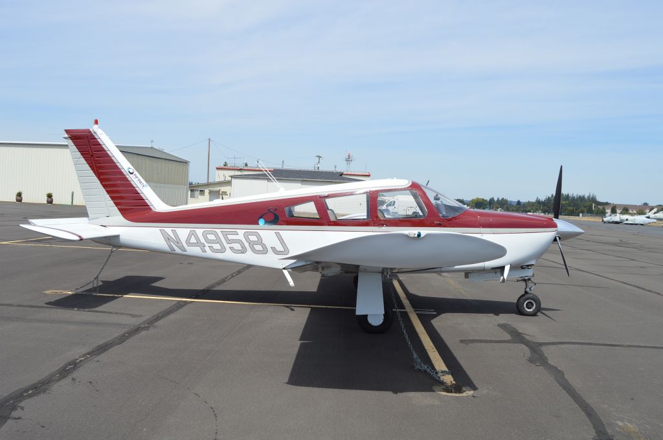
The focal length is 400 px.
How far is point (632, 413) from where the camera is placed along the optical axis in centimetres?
391

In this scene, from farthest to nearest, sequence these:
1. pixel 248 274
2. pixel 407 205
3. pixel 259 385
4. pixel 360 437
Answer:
1. pixel 248 274
2. pixel 407 205
3. pixel 259 385
4. pixel 360 437

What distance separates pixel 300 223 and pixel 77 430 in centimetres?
377

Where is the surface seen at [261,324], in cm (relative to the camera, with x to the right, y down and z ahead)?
(-107, 160, 619)

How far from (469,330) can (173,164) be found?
45670 mm

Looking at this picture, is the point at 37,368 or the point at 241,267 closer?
the point at 37,368

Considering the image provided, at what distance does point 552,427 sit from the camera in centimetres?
360

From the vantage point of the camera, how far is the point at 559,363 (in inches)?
199

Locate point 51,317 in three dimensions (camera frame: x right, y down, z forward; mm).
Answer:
(-4215, 1467, 6078)

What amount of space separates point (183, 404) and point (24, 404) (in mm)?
1381

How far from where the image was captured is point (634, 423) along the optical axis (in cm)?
372

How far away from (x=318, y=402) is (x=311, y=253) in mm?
1773

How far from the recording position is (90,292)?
756 cm

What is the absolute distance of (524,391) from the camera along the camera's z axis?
14.0 feet

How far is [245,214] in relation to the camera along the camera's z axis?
6457 millimetres

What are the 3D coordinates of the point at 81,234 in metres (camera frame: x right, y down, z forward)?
(-4.05, 0.24, 6.55)

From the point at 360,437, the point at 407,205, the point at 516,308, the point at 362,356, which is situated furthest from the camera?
the point at 516,308

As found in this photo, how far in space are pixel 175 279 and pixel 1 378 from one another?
502 centimetres

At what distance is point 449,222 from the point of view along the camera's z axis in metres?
6.11

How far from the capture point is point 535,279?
1091cm

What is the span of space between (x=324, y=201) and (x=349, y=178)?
23575 mm

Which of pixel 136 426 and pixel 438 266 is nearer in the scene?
pixel 136 426

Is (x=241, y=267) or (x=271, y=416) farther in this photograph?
(x=241, y=267)
